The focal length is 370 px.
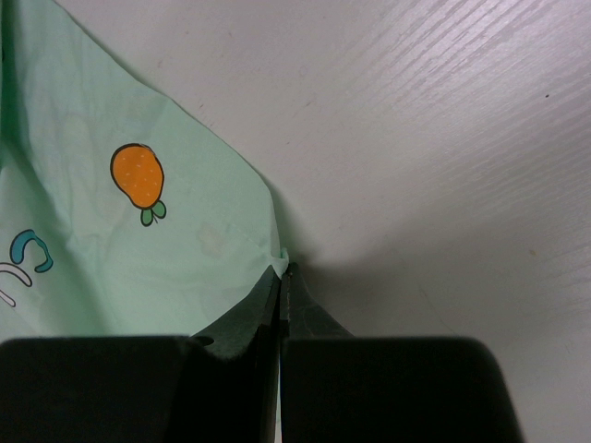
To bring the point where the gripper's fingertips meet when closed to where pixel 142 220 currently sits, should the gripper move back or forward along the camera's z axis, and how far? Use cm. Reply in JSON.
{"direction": "forward", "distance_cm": 3.5}

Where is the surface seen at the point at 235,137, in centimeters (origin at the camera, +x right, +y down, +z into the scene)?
(-2.4, -3.4, 14.5)

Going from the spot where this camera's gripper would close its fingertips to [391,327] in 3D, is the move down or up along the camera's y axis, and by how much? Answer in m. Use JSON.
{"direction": "down", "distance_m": 0.019}

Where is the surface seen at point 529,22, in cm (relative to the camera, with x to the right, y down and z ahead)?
(5.8, -5.0, 9.0)

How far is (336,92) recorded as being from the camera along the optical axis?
0.12 m

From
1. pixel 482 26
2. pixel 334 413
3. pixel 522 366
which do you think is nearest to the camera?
pixel 334 413

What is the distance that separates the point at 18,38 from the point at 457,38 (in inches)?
8.64

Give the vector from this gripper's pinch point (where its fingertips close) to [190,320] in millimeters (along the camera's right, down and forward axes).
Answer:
(-51, 32, 43)

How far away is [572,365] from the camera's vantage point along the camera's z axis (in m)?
0.11

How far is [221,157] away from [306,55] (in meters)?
0.05

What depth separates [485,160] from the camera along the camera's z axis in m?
0.10

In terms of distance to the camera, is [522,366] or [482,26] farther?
[522,366]

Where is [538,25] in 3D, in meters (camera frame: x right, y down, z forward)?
(0.060, -0.049, 0.090)

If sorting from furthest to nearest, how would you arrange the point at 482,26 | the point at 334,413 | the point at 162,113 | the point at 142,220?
1. the point at 142,220
2. the point at 162,113
3. the point at 482,26
4. the point at 334,413

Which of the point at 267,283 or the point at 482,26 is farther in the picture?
the point at 267,283

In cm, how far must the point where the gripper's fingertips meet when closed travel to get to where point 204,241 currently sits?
4.3

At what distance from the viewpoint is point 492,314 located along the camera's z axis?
11.7 cm

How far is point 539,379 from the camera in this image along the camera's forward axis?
0.12 m

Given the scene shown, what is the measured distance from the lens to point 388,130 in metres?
0.12

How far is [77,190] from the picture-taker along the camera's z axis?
20.4 centimetres

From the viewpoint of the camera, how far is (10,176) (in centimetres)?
21.5

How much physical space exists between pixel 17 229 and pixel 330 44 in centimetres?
22.1

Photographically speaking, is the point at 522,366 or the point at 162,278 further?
the point at 162,278

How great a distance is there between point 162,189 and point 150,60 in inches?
2.22

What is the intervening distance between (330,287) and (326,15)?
96mm

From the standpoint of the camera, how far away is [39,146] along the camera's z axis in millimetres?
207

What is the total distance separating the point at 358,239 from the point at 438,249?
0.03m
